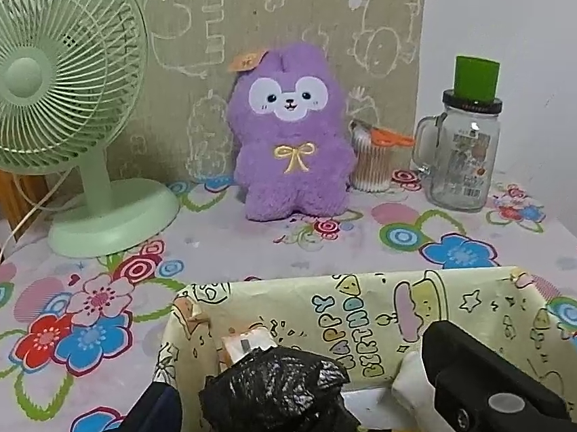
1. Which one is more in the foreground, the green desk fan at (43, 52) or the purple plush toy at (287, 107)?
The green desk fan
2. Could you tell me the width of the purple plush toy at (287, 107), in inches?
4.8 inches
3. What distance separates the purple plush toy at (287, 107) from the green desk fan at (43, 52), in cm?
26.9 centimetres
